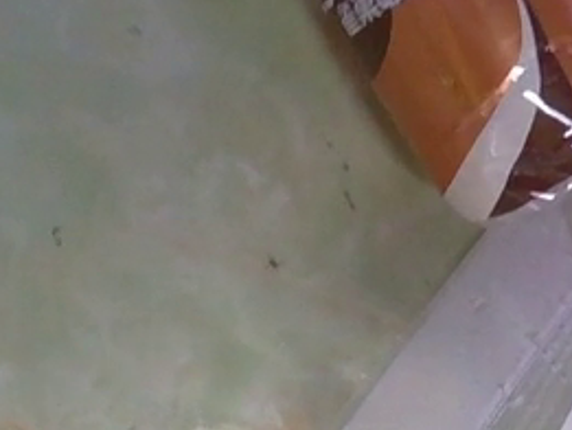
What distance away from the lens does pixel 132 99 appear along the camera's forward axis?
18.7cm

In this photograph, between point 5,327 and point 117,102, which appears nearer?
point 5,327

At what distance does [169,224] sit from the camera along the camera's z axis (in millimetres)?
189

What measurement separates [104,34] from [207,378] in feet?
0.248

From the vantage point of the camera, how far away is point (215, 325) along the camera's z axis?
0.632ft

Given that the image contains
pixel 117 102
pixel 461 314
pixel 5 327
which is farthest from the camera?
pixel 461 314

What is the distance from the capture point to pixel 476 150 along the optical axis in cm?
19.2

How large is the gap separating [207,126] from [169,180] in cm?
1.6

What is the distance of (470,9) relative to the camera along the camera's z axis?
0.602ft

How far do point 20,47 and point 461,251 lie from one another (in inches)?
5.23

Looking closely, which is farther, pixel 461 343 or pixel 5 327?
pixel 461 343

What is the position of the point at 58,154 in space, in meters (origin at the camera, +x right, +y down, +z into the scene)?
(-0.045, -0.011, 0.175)

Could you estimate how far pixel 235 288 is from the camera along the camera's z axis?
7.76 inches

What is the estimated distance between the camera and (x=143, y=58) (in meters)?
0.190

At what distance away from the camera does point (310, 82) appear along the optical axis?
0.219 meters

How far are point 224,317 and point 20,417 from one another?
1.97 inches

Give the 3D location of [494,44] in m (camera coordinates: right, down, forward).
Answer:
(0.044, -0.036, 0.184)

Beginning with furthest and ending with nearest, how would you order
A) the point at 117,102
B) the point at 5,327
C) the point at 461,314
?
the point at 461,314 > the point at 117,102 > the point at 5,327

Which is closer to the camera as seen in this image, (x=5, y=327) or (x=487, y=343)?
(x=5, y=327)

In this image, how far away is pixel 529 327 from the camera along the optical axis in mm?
185

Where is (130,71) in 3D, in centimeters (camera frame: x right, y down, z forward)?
(-3.2, -3.0, 18.8)

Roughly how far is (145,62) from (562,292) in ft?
0.344
